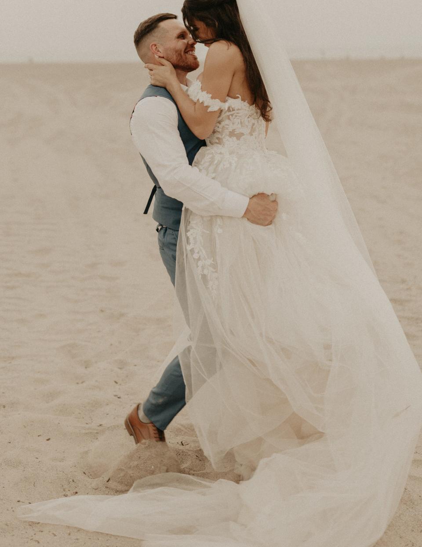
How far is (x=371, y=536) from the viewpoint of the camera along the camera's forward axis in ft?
7.29

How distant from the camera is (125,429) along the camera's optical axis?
3.28m

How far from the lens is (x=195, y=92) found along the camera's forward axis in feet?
8.25

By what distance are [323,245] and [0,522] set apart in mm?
1809

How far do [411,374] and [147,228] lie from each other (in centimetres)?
621

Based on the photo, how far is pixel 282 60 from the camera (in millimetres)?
2514

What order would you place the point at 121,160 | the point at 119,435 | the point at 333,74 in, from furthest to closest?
1. the point at 333,74
2. the point at 121,160
3. the point at 119,435

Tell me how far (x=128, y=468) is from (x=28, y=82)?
1895 cm

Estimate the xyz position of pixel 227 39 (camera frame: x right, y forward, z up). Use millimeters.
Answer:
(70, 2453, 963)

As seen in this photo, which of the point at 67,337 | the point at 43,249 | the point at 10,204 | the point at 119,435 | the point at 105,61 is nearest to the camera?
the point at 119,435

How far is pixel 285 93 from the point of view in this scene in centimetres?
255

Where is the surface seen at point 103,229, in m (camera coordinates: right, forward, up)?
(-1.47, 8.18, 0.60)

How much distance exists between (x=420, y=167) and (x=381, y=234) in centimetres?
403

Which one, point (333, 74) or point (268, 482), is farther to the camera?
point (333, 74)

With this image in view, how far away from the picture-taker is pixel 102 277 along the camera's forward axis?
249 inches

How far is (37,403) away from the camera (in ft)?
12.0

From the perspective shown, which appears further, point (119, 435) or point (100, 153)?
point (100, 153)

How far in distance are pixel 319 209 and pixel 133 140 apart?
86 centimetres

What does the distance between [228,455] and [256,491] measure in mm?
574

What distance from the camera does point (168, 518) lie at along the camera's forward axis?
2.44 m

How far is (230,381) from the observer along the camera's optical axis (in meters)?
2.54

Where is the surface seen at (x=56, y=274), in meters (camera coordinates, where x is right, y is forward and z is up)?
(-1.65, 6.36, -0.01)

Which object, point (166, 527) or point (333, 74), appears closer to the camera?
point (166, 527)
